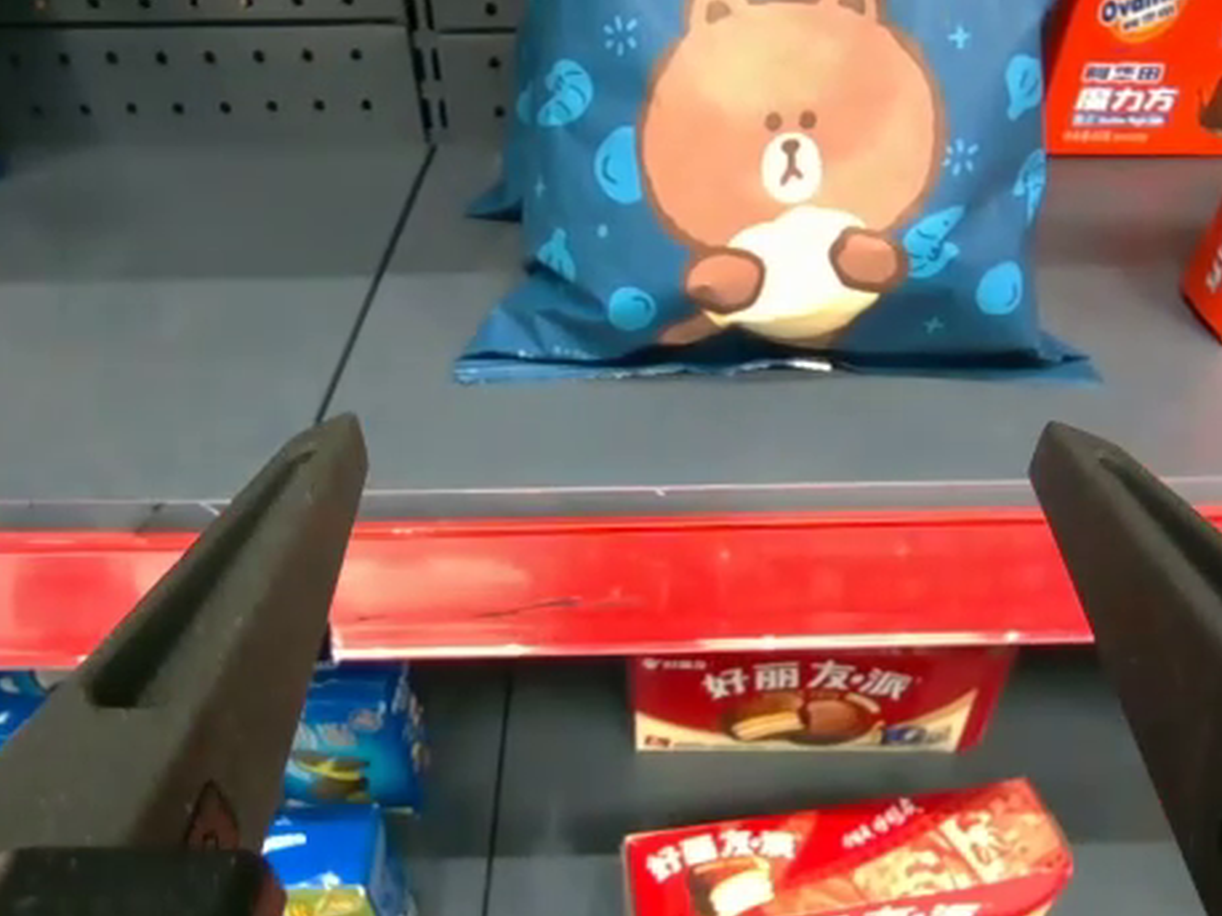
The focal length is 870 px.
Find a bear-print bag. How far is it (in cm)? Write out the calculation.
Position in the image: (781, 169)
Edge pixels: (521, 187), (1045, 182)
Span in the image = √((1045 − 521)² + (187 − 182)²) = 524 px
True span ≈ 16.3 cm
Depth = focal length × true span / span in the image = 870 × 16.3 / 524 = 27.1 cm
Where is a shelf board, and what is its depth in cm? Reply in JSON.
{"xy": [589, 792], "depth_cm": 61.2}
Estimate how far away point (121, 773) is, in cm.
6.9
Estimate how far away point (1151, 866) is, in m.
0.58
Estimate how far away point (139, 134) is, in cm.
48.1
